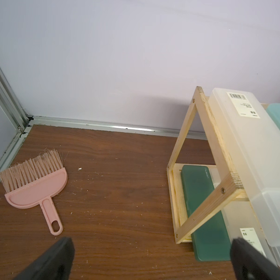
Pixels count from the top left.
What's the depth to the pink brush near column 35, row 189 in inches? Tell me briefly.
Looks like 14.2 inches.

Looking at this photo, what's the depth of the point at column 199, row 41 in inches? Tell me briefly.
The point at column 199, row 41 sits about 14.3 inches away.

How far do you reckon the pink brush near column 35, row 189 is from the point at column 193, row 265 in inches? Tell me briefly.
They're about 14.5 inches apart.

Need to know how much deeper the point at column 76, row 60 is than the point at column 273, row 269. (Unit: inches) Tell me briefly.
The point at column 76, row 60 is 13.8 inches farther back.

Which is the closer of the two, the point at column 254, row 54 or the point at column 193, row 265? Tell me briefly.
Should be the point at column 193, row 265.

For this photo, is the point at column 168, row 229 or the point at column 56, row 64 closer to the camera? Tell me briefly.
The point at column 168, row 229, I think.

